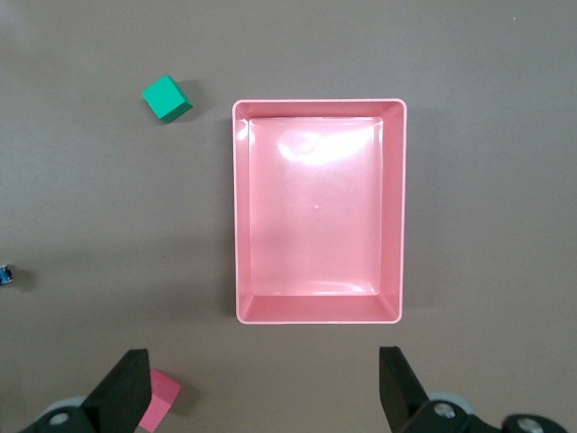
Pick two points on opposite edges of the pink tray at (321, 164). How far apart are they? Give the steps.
True span ≈ 32.4 cm
Edge pixels: (319, 100), (321, 322)
Span in the image = √((321 - 319)² + (322 - 100)²) = 222 px
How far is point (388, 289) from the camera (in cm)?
62.2
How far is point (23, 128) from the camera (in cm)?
64.2
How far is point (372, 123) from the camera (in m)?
0.629
